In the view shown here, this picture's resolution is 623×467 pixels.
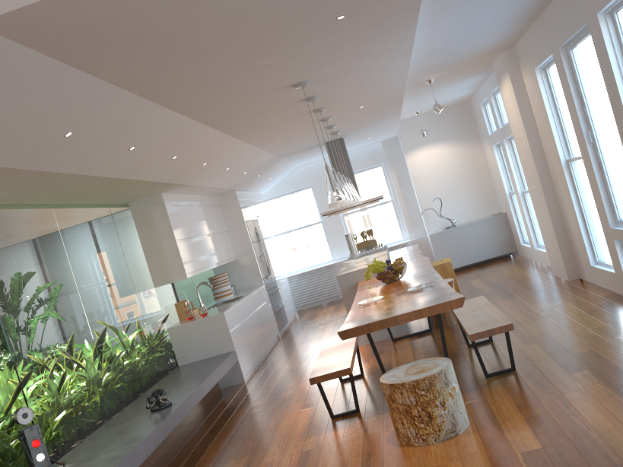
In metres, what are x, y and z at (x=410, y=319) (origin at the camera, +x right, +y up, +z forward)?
(0.67, -0.58, 4.52)

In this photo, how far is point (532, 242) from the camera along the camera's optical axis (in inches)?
380

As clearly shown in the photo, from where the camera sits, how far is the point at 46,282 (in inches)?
210

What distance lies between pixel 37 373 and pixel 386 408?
2.53 m

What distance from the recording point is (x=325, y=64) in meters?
4.85

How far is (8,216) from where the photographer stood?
5.08 meters

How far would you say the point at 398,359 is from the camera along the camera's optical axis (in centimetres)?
636

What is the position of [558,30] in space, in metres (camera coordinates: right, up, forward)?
(2.15, 1.77, 5.89)

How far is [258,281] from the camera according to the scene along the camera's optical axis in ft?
32.6

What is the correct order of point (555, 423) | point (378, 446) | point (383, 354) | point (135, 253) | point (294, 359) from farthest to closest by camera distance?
point (294, 359), point (135, 253), point (383, 354), point (378, 446), point (555, 423)

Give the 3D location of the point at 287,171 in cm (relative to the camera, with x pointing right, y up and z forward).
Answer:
(-41, 107, 1172)

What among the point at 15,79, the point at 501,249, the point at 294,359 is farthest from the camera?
the point at 501,249

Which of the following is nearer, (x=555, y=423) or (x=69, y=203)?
(x=555, y=423)

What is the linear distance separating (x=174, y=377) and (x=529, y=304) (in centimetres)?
375

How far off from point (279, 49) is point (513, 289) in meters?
5.18

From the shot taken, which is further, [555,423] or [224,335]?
[224,335]

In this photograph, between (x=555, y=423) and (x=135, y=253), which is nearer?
(x=555, y=423)

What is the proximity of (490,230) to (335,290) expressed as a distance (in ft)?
9.78

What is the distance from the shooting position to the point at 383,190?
1239 centimetres

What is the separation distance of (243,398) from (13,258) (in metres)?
2.71

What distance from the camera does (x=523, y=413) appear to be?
403 centimetres

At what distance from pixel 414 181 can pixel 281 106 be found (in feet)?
20.0

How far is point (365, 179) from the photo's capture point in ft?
40.7
